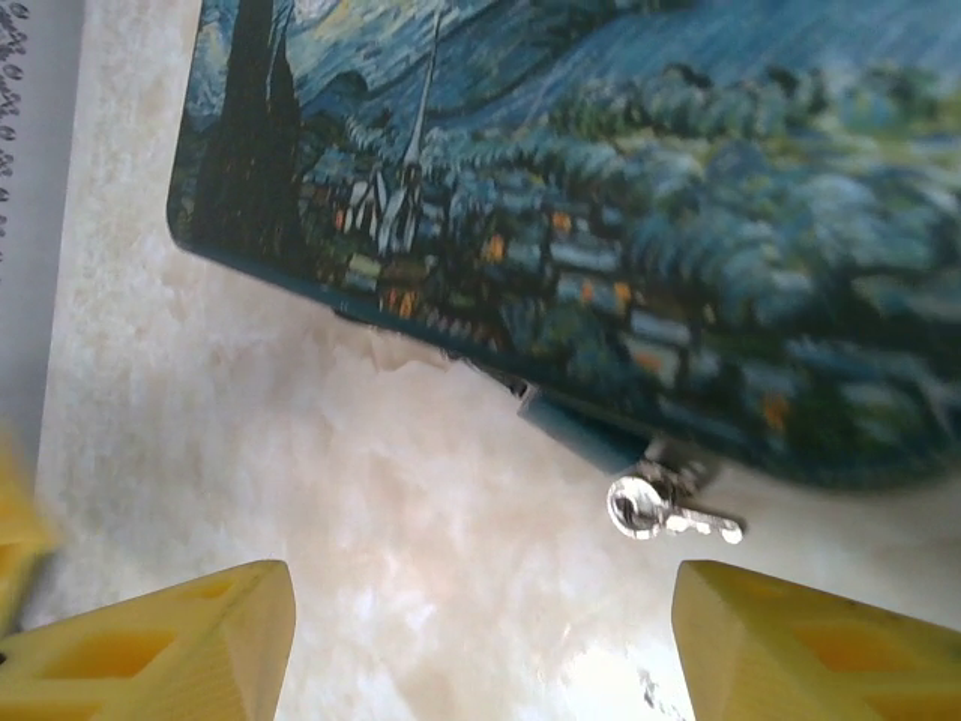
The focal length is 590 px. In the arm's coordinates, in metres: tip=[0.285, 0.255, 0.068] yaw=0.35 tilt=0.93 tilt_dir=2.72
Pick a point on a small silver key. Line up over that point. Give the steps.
Small silver key: pixel (673, 512)
Spot straight below the gripper: (658, 545)
Error right in the picture: about 0.005 m
Error up in the picture: about 0.008 m
Picture right, in the arm's axes = (cos(yaw), sin(yaw)) = (cos(0.35), sin(0.35)) = (0.939, 0.343)
Picture up, in the arm's axes = (-sin(yaw), cos(yaw)) = (-0.343, 0.939)
Move = error right * picture right + error up * picture up = 0.005 * (0.939, 0.343) + 0.008 * (-0.343, 0.939) = (0.002, 0.009) m
Goal = tip + move = (0.285, 0.255) + (0.002, 0.009) = (0.287, 0.264) m
Distance to move = sqrt(0.002^2 + 0.009^2) = 0.009 m
Lined up already (within 0.02 m)? 0.009 < 0.02, so yes
